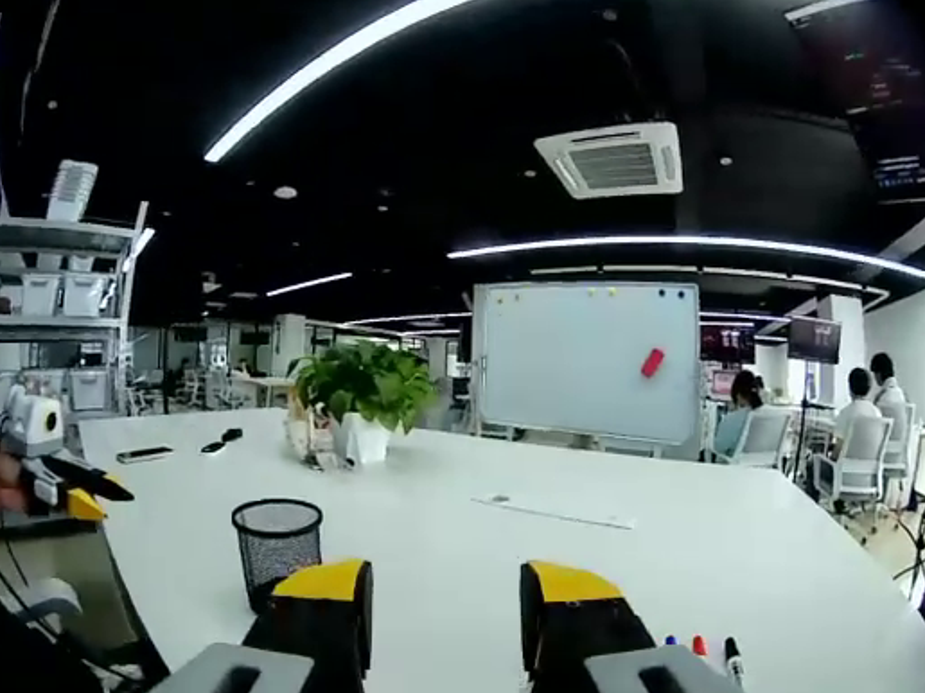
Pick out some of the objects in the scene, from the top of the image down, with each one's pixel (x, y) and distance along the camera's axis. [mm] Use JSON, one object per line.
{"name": "black monitor", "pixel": [719, 343], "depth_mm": 2581}
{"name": "whiteboard", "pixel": [618, 359], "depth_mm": 1301}
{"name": "green potted plant", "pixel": [370, 390], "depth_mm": 852}
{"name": "black mesh pen holder", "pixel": [277, 537], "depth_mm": 282}

